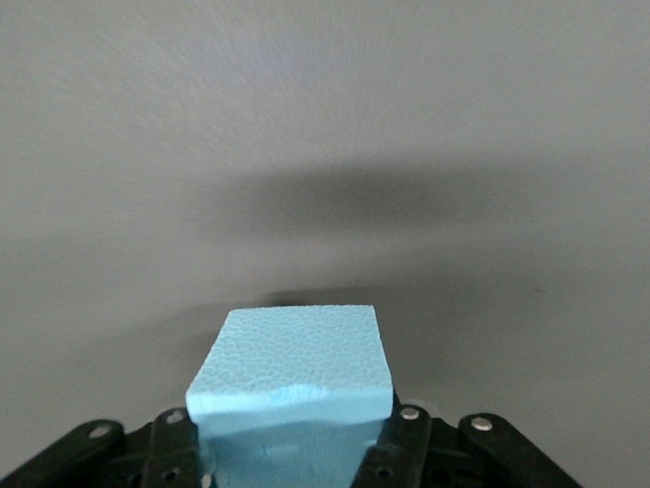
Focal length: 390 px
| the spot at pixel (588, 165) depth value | 7.2 in |
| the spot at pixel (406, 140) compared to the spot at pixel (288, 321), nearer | The spot at pixel (288, 321) |
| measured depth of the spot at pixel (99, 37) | 6.3 in |
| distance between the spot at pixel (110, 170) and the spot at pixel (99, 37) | 2.1 in |
